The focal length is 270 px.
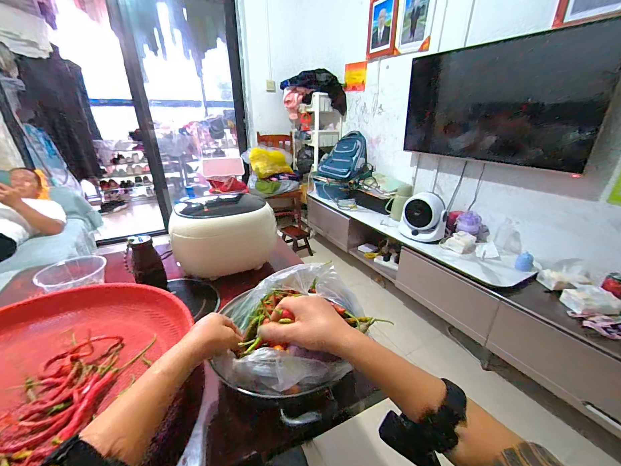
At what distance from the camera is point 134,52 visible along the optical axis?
205.9 centimetres

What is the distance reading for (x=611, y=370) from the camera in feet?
2.87

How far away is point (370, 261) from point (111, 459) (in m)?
1.76

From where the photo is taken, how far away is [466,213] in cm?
152.1

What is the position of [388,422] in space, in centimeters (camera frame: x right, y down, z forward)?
(9.7, 23.7, 33.7)

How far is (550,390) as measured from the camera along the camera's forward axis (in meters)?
1.04

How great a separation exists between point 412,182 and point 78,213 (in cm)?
234.5

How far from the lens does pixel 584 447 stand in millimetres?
1070

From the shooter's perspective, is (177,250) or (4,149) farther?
(4,149)

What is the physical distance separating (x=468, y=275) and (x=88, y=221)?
8.090 ft

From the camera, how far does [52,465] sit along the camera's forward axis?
21.2 cm

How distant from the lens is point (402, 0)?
1.61m

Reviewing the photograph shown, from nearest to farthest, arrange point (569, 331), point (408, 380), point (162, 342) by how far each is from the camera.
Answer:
1. point (408, 380)
2. point (162, 342)
3. point (569, 331)

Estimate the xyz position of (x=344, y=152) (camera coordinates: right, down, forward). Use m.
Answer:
(0.273, -0.654, 2.186)

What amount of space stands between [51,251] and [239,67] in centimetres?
202.2

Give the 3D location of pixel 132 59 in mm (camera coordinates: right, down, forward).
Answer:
(-1342, -1314, 2030)

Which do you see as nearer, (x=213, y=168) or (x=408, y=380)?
(x=408, y=380)

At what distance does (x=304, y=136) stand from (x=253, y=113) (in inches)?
23.46

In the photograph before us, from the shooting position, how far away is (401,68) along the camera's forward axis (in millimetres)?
1742

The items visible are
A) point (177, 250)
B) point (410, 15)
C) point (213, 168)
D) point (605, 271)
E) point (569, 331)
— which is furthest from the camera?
point (213, 168)

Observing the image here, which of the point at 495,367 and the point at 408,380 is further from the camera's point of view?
the point at 495,367

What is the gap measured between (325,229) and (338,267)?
343 millimetres

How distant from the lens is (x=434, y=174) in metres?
1.71
